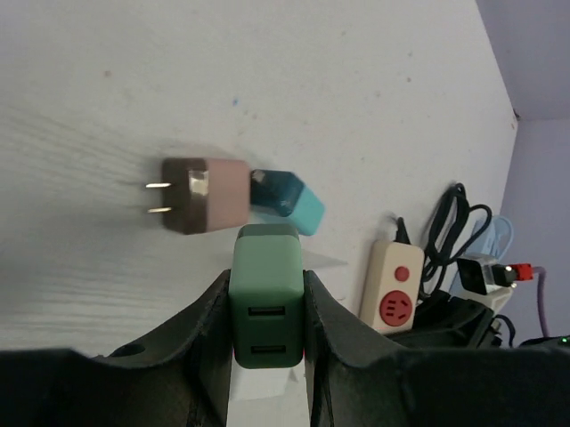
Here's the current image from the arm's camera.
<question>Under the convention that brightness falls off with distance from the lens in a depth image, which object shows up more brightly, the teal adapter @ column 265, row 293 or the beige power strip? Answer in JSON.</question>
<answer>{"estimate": "the teal adapter"}</answer>
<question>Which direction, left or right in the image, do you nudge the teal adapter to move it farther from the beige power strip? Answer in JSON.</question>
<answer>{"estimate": "left"}</answer>
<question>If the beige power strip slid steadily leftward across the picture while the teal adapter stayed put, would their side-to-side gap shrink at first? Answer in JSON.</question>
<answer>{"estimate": "yes"}</answer>
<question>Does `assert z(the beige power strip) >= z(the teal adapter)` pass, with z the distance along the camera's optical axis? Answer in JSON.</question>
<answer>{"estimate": "yes"}</answer>
